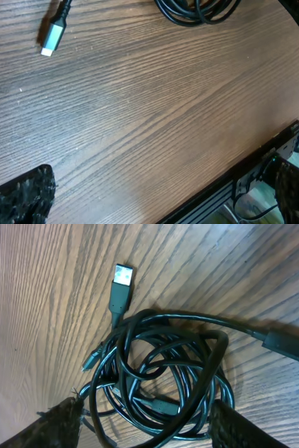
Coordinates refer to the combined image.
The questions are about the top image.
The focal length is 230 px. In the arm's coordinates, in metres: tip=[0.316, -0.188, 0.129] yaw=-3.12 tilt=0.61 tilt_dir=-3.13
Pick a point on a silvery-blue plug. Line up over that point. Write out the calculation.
Silvery-blue plug: pixel (50, 41)
Spot straight below the gripper: (73, 74)
Error right in the image ~ -0.014 m
Error up in the image ~ 0.033 m
Image right, in the arm's axes = (cos(yaw), sin(yaw)) = (cos(-3.12), sin(-3.12)) = (-1.000, -0.022)
Image up, in the arm's axes = (-sin(yaw), cos(yaw)) = (0.022, -1.000)
Move = error right * image right + error up * image up = -0.014 * (-1.000, -0.022) + 0.033 * (0.022, -1.000) = (0.015, -0.033) m
New position = tip + move = (0.316, -0.188) + (0.015, -0.033) = (0.331, -0.221) m
Distance to move = sqrt(0.015**2 + (-0.033)**2) = 0.036 m
Lined up before moving (within 0.02 m)? 0.036 >= 0.02, so no
